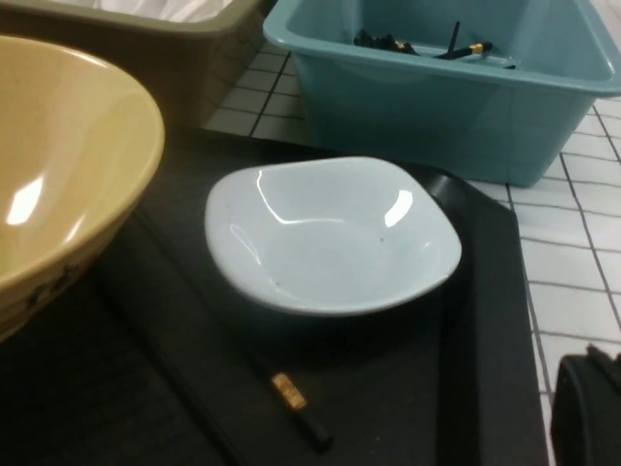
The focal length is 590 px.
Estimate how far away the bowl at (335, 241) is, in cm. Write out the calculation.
Physical size ≈ 12.6 cm
Edge pixels: (210, 251), (451, 224)
Size in pixels = √((451 - 210)² + (251 - 224)²) = 243 px
Depth = focal length · physical size / size in pixels = 590 · 12.6 / 243 = 30.6 cm
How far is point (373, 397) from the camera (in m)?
0.26
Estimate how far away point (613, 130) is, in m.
0.49
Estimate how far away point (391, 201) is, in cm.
34.8
